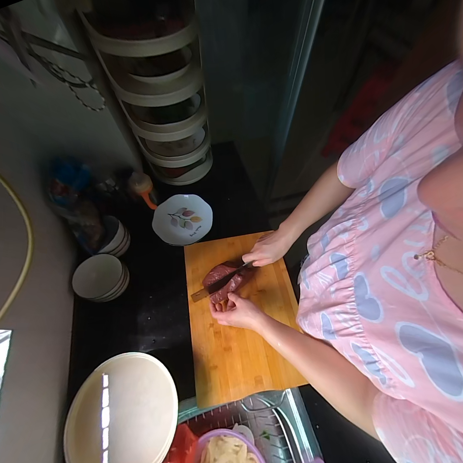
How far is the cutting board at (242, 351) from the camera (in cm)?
55.6
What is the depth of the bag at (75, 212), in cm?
52.3
